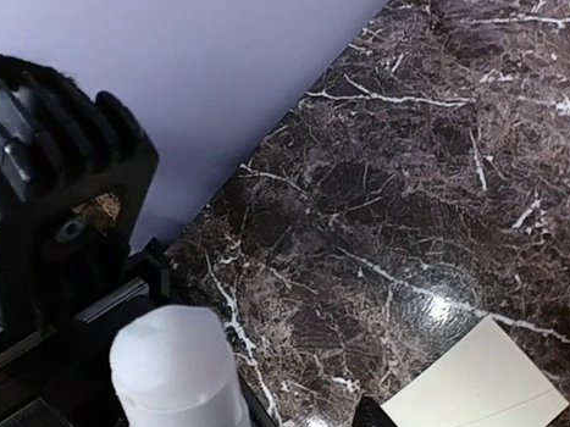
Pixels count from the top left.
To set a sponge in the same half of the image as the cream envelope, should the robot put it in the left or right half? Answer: right
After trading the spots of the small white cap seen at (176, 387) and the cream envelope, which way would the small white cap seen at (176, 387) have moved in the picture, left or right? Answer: right
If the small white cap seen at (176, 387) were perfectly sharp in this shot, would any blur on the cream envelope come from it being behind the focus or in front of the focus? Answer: behind the focus
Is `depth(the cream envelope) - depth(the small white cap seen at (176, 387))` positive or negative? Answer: positive
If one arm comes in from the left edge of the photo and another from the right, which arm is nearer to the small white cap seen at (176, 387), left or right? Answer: left
